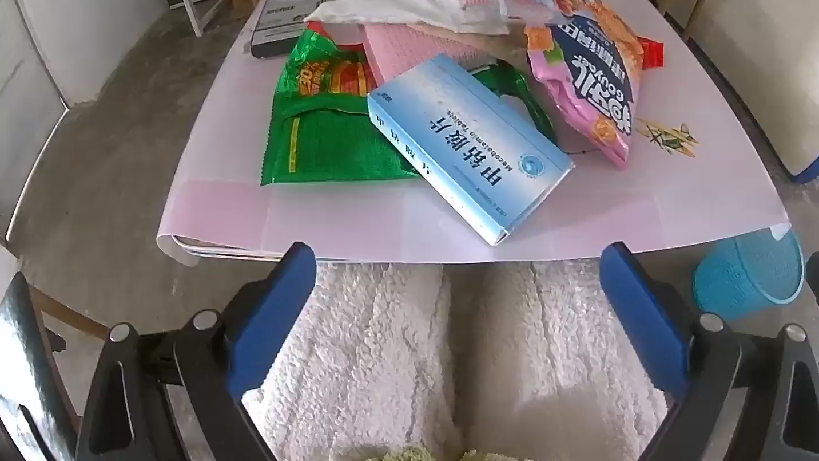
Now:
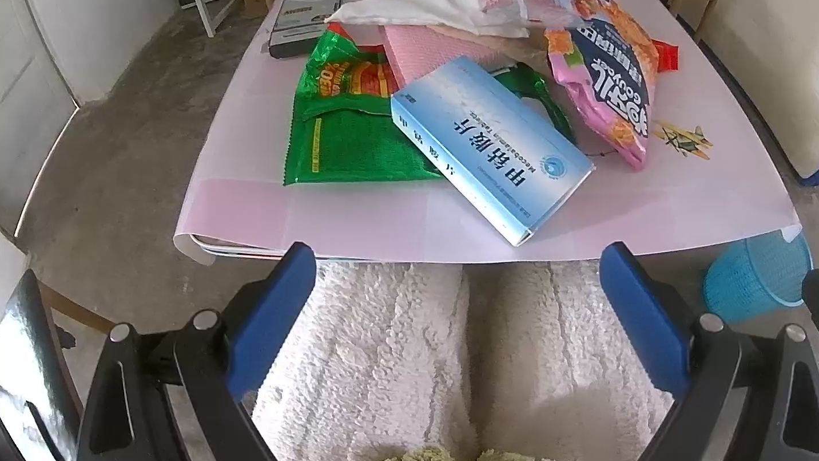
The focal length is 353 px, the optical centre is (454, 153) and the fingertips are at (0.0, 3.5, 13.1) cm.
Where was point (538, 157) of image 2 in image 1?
[515, 156]
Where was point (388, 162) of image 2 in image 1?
[366, 162]
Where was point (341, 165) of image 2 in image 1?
[318, 165]
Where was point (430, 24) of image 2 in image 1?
[409, 23]
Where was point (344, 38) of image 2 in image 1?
[323, 37]
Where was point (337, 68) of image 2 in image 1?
[316, 67]
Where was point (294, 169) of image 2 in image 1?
[271, 169]
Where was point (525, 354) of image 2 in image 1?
[508, 355]
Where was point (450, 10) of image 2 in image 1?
[429, 8]
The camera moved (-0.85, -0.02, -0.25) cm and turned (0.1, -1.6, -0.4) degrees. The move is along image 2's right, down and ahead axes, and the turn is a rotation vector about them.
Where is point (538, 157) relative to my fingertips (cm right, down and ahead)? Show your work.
Match in image 1: (515, 156)
Lens distortion: small
Without the rotation = (515, 156) rotated by (-0.1, 1.6, 0.4) degrees = (525, 157)
Disparity in x = 525 − 538 = -13 px
Pixels from centre = 525 − 454 = 71 px
Depth = (focal length × move right − pixels from centre × move ahead) / disparity = (353 × (-0.85) − 71 × (-0.25)) / (-13) = (-300.05 − (-17.75)) / (-13) = -282.3 / (-13) = 21.7 cm
Right of the camera = (x − centre x) × depth / focal length = (538 − 454) × 21.7 / 353 = 5.2 cm
Down from the camera = (y − centre y) × depth / focal length = (157 − 153) × 21.7 / 353 = 0.2 cm
Offset = (right, down, depth) − fingertips = (5.2, 0.2, 21.7) − (0.0, 3.5, 13.1) = (5.2, -3.3, 8.6) cm
Between the fingers? no
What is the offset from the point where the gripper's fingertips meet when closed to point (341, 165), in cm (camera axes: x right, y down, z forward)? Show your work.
Match in image 1: (318, 165)
Lens distortion: too large to triangulate
Depth ≈ 23.6 cm
Right of the camera ≈ -7.9 cm
Down from the camera ≈ 0.9 cm
Offset = (right, down, depth) − fingertips = (-7.9, 0.9, 23.6) − (0.0, 3.5, 13.1) = (-7.9, -2.6, 10.5) cm
Between the fingers? no
